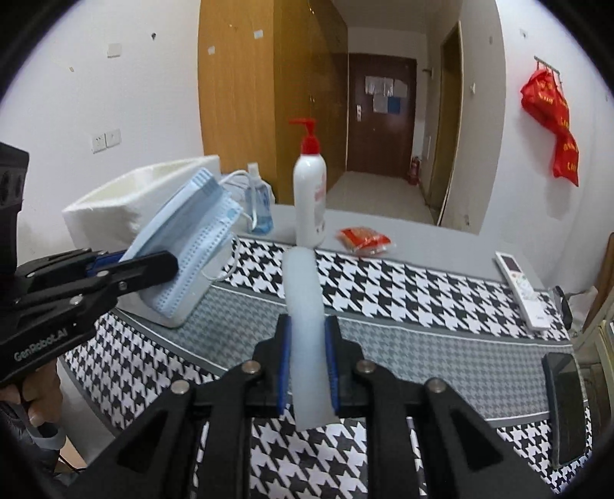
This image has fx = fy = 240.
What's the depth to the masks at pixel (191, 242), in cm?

13.5 centimetres

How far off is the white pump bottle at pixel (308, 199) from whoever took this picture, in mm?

326 millimetres

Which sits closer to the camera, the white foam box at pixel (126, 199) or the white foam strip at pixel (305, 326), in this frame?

the white foam strip

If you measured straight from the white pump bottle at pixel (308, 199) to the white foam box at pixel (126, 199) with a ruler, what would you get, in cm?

23.6 centimetres

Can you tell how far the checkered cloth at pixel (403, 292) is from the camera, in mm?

292 millimetres

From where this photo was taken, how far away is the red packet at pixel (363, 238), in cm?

36.2 centimetres

